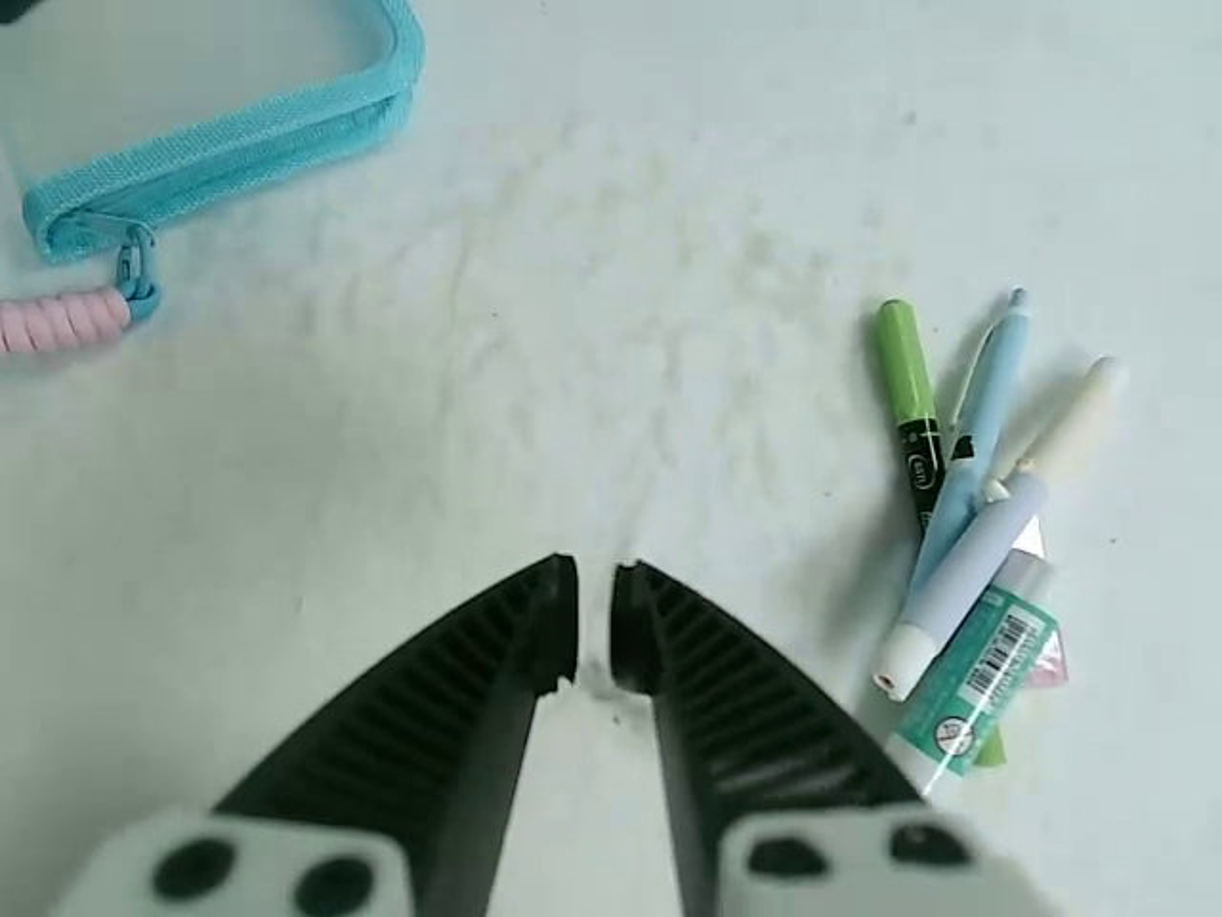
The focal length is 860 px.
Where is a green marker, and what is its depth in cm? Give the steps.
Pixel: (902, 392)
Opposite edges: (889, 301), (933, 505)
Size in the image = √((933 − 889)² + (505 − 301)²) = 209 px
Actual size ≈ 6.5 cm
Distance from the camera = focal length × actual size ÷ size in the image = 860 × 6.5 ÷ 209 = 26.7 cm
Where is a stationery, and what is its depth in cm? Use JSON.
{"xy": [965, 518], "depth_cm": 23.6}
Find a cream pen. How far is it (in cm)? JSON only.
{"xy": [1070, 423], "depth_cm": 26.8}
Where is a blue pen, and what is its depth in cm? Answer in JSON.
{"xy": [978, 430], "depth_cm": 25.3}
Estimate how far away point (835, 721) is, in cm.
9.6
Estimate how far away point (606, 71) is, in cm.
28.5
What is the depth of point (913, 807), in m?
0.082
